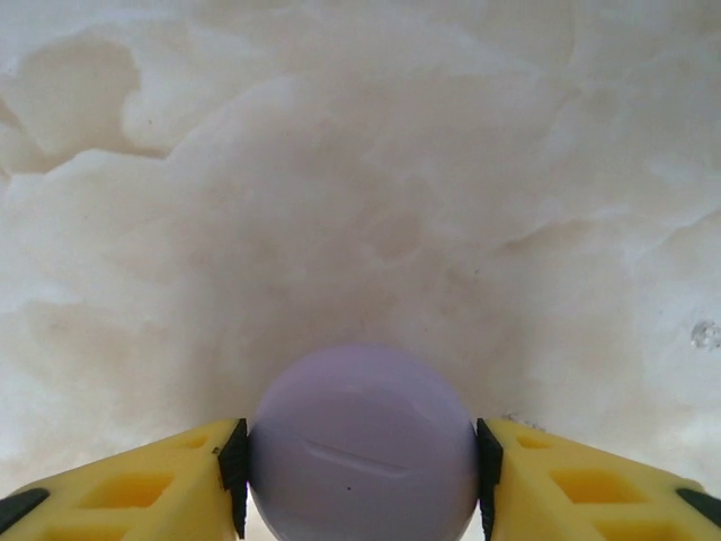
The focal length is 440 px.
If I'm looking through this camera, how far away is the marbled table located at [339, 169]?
about 3.9in

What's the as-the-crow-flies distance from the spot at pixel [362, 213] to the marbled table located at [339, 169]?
about 0.4in

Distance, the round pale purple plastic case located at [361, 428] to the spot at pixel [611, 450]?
about 2.8in

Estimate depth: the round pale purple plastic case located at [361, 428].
about 3.4in

